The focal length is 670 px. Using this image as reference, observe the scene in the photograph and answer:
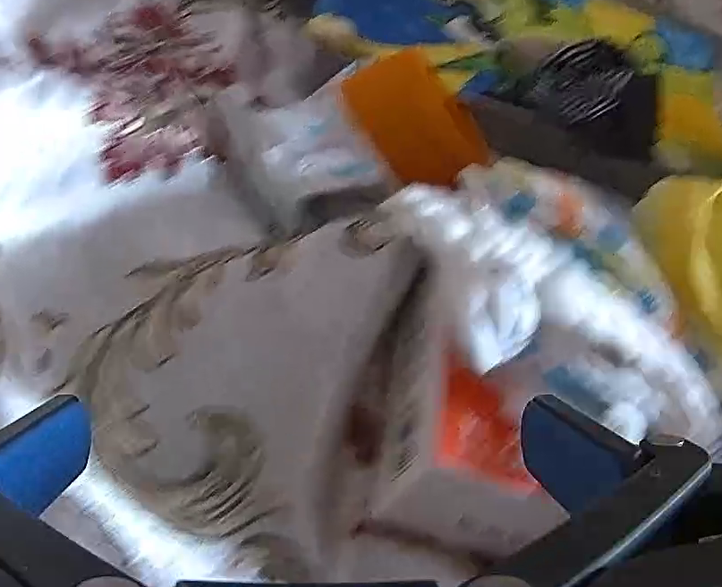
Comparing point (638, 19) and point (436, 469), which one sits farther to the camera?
point (638, 19)

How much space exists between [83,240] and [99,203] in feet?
0.070

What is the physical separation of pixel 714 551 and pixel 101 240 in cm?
24.1

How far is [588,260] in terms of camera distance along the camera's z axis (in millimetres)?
252

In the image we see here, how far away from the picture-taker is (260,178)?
305 mm

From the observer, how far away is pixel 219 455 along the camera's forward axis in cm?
21.2

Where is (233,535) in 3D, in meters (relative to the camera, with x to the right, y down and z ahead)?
(-0.039, 0.077, 0.201)

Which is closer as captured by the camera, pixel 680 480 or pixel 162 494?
pixel 680 480

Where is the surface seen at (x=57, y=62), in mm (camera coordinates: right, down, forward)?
(-158, -120, 310)

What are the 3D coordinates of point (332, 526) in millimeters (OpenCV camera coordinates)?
(-9, 78, 216)

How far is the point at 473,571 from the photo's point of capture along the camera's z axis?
217 mm

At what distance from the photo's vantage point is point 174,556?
0.592 feet

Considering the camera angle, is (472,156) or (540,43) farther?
(540,43)

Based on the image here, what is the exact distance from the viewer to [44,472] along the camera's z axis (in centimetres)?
11.0

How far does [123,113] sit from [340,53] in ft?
0.502

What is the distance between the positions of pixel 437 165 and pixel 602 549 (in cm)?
26.7

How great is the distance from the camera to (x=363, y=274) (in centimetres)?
26.7

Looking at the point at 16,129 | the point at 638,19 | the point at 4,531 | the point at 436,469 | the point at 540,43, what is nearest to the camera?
the point at 4,531

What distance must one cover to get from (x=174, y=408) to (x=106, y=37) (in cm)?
24.5

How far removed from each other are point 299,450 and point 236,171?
0.485 feet

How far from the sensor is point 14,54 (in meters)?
0.287

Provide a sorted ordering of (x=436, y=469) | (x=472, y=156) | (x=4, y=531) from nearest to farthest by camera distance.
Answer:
(x=4, y=531)
(x=436, y=469)
(x=472, y=156)

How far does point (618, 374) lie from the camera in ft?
0.682
